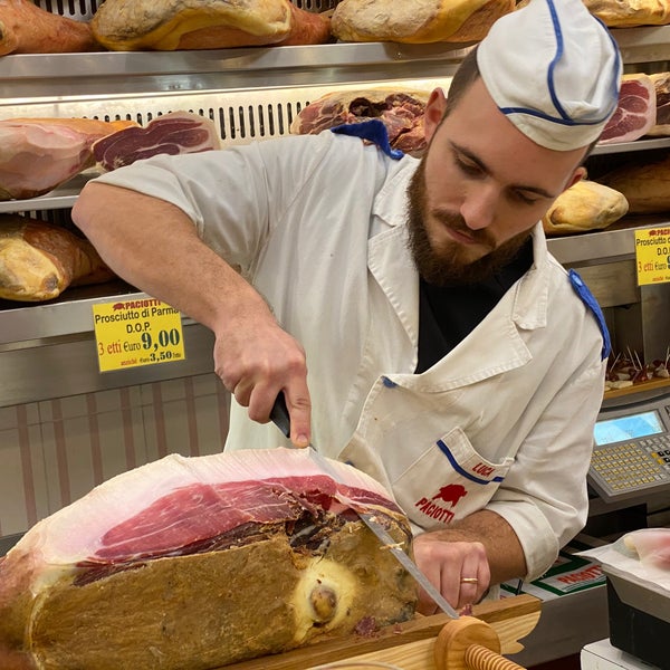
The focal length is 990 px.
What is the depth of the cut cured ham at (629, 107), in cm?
256.8
